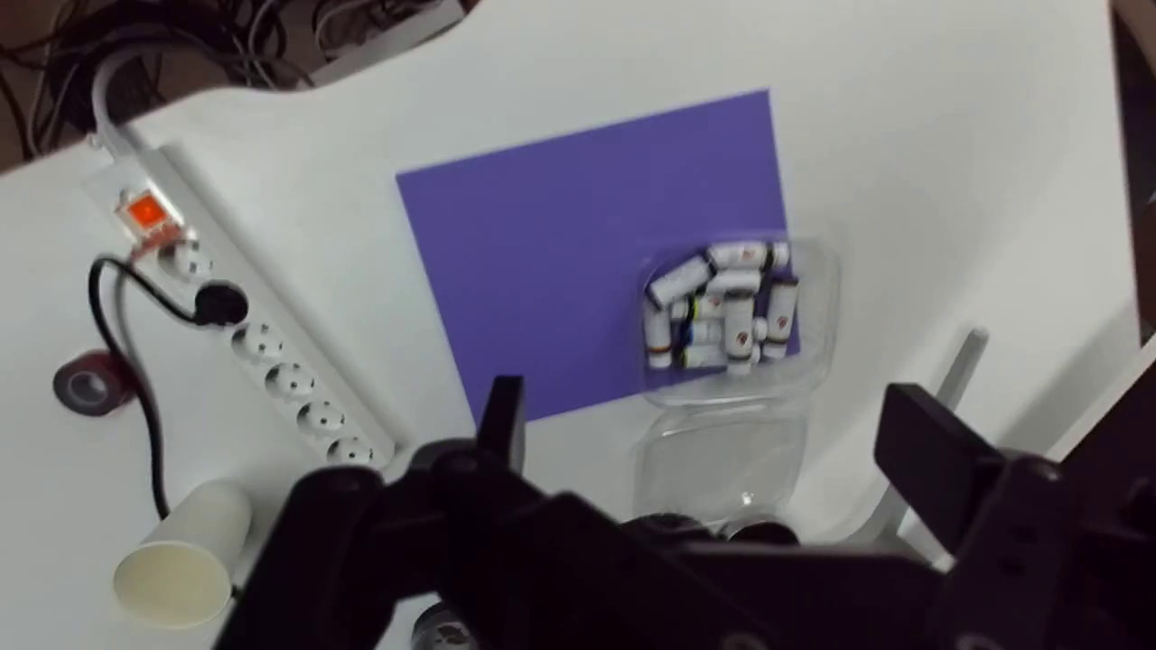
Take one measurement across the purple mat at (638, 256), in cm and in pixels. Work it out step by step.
Real size ≈ 32.3 cm
Edge pixels: (436, 303), (785, 223)
Size in pixels = √((785 - 436)² + (303 - 223)²) = 358 px
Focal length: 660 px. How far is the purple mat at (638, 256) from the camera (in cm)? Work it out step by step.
Distance = focal length · real size / size in pixels = 660 · 32.3 / 358 = 59.5 cm
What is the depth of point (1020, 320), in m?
0.683
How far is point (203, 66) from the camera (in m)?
1.141
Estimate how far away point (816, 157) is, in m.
0.591
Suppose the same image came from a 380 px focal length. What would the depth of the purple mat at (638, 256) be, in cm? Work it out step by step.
Distance = focal length · real size / size in pixels = 380 · 32.3 / 358 = 34.3 cm
